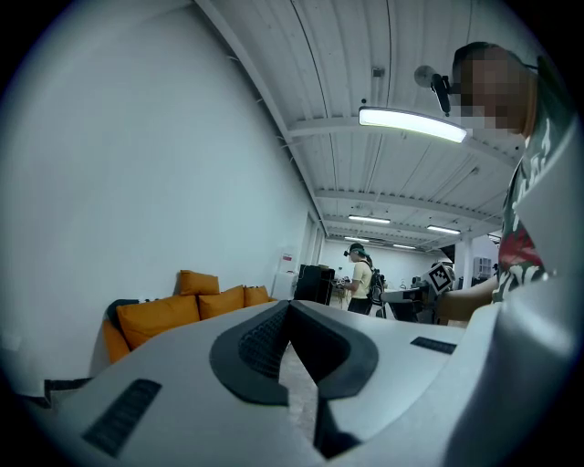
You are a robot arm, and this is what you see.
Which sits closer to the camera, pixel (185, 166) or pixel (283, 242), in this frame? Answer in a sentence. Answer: It looks like pixel (185, 166) is nearer.
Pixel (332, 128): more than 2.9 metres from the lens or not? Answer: No.
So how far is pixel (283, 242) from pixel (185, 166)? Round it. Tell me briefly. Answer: Just about 1.8 metres.
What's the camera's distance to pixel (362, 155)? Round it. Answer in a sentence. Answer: I'd say 1.9 metres.
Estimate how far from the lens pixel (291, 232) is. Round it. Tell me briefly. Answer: Close to 2.7 metres.
